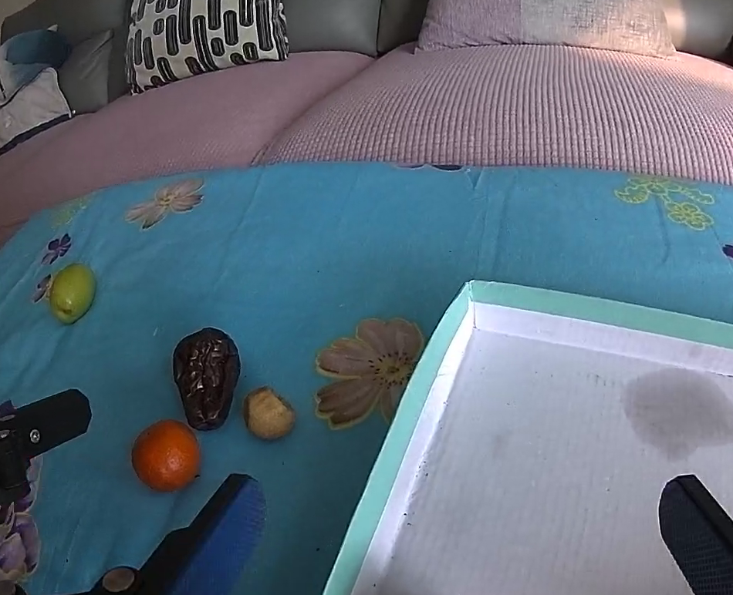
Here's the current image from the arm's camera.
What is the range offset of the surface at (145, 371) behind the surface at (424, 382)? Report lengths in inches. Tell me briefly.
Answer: The surface at (145, 371) is 3.1 inches farther back.
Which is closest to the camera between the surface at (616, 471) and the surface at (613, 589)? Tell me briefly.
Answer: It looks like the surface at (613, 589) is nearer.
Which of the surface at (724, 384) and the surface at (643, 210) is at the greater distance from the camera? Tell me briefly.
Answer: The surface at (643, 210) is further.
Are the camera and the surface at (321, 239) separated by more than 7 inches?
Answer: Yes
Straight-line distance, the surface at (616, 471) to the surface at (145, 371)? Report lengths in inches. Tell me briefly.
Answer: approx 10.4 inches
